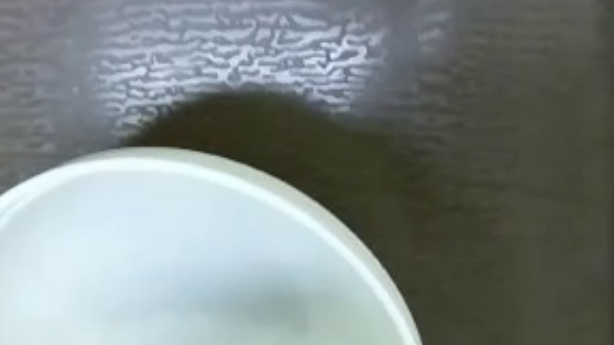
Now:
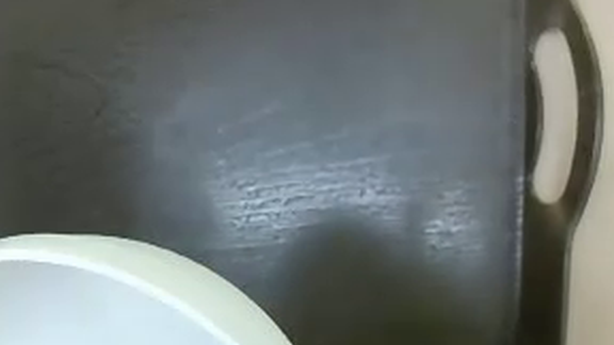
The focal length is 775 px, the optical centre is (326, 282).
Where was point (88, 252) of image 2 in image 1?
moved
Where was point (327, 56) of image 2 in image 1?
hidden
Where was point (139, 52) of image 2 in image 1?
out of view
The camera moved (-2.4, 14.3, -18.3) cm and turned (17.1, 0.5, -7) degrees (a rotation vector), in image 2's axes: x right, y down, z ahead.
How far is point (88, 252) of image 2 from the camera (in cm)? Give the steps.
In image 1: it moved, so can't triangulate
Estimated depth ≈ 13.3 cm
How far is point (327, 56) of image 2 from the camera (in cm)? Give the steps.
In image 1: hidden, so can't triangulate
Estimated depth ≈ 37.4 cm
